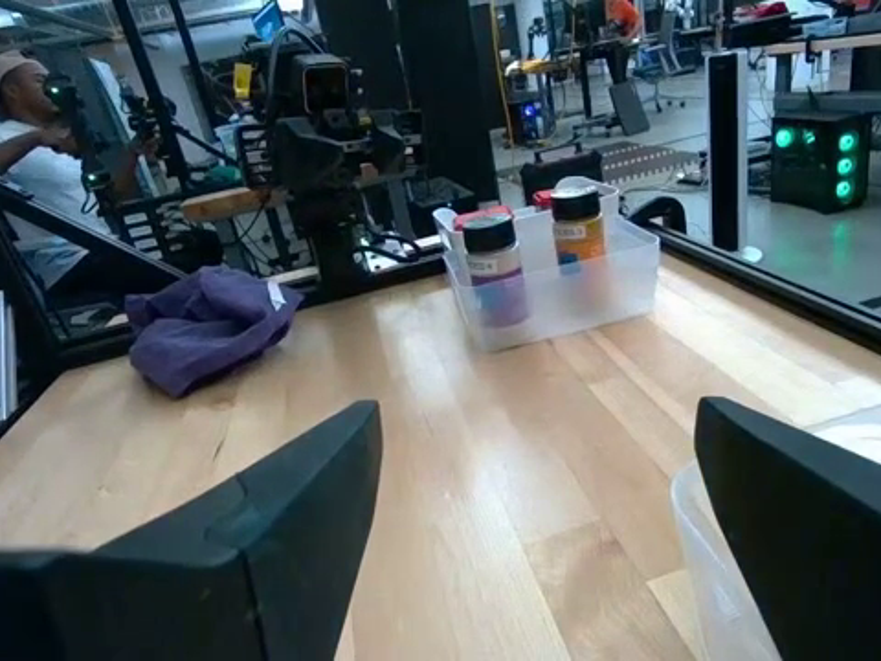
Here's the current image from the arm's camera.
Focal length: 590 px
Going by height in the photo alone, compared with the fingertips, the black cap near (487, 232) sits higher.
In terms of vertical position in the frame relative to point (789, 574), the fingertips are further up.
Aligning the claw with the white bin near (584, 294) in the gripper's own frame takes 85 mm to the right and 107 mm down.
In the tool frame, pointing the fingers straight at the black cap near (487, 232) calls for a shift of 4 mm to the left and 48 mm down.
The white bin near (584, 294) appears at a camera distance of 537 mm.
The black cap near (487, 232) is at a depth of 505 mm.
